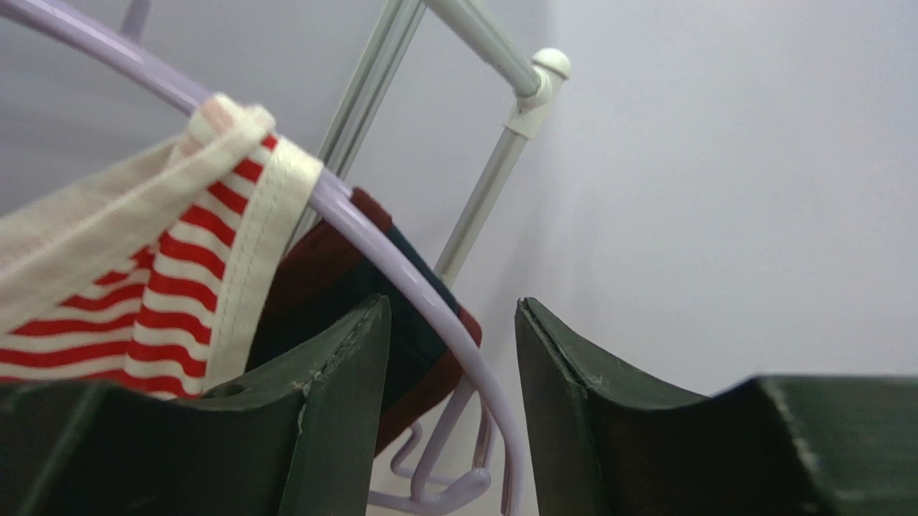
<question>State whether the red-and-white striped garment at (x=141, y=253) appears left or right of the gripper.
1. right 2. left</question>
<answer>2</answer>
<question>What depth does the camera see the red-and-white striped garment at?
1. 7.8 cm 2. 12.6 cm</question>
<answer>2</answer>
